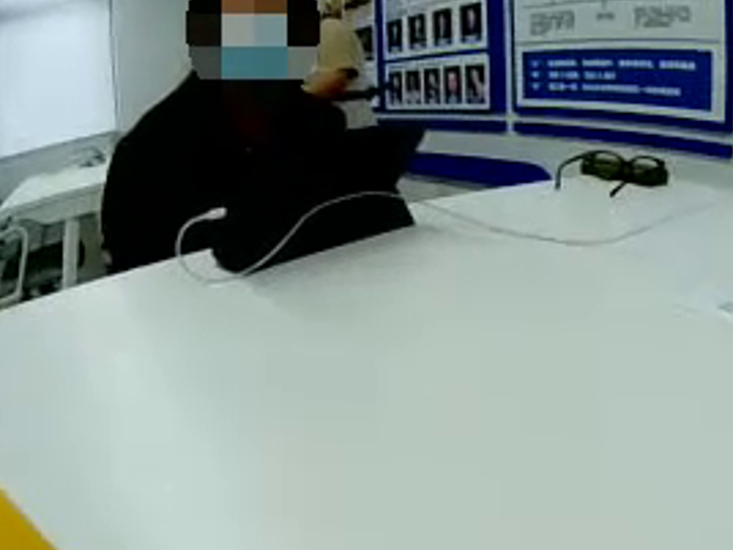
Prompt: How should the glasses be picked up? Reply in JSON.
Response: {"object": "glasses", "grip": "gentle, by the frame", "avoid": "touching the lenses or bending the arms"}

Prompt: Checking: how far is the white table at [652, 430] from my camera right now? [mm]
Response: Approximately 240 millimetres

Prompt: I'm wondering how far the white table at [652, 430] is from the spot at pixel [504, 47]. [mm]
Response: Approximately 2847 millimetres

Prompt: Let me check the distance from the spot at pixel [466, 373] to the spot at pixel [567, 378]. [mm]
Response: Approximately 57 millimetres

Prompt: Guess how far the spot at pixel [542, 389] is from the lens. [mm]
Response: Approximately 288 millimetres

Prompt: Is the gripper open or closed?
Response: Can't tell; jaws aren't clearly visible

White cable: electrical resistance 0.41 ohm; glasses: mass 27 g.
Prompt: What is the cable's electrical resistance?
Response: 0.41 ohm

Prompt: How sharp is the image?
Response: The image is soft and blurry, with little fine detail.

